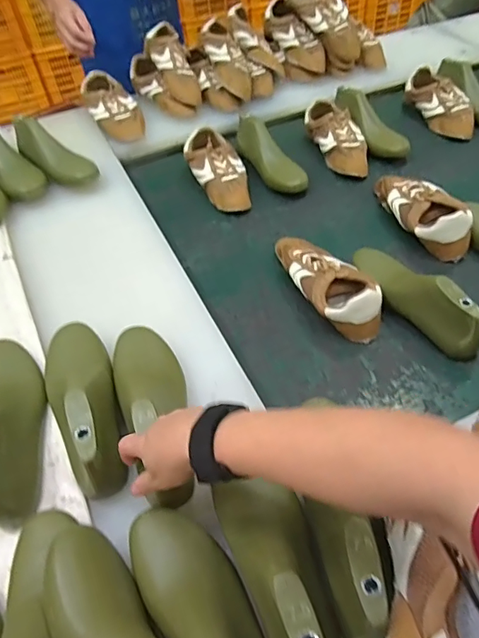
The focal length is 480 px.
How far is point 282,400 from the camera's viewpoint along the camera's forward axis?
2.054 ft

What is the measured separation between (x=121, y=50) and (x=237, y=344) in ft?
3.445

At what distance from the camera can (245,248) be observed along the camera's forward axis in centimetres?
85.6

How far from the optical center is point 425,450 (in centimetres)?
24.9

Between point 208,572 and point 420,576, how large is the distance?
0.181 metres

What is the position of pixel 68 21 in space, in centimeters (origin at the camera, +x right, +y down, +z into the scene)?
(-38.2, -66.9, 115.1)

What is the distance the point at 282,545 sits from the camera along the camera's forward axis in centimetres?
39.8

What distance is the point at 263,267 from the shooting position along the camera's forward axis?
812mm

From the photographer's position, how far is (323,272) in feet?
2.308

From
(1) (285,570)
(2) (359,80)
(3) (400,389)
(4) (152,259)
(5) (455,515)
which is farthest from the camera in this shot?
(2) (359,80)

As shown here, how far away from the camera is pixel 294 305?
74.7 cm

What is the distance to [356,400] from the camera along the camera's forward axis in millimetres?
622

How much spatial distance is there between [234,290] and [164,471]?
1.395 feet

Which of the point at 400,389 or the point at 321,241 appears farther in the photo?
the point at 321,241

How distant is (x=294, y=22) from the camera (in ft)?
3.910

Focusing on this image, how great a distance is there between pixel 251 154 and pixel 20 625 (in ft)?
2.930

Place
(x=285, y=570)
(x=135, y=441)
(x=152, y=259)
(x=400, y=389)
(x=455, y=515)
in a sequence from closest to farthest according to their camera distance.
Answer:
1. (x=455, y=515)
2. (x=285, y=570)
3. (x=135, y=441)
4. (x=400, y=389)
5. (x=152, y=259)

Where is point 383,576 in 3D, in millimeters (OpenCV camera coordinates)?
(116, 208, 362)

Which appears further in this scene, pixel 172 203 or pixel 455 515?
pixel 172 203

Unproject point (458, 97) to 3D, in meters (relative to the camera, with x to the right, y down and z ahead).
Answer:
(0.491, -0.496, 1.075)

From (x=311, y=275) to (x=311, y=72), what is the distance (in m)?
0.690

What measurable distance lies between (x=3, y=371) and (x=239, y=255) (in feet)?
1.387

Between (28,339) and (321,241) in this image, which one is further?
(321,241)
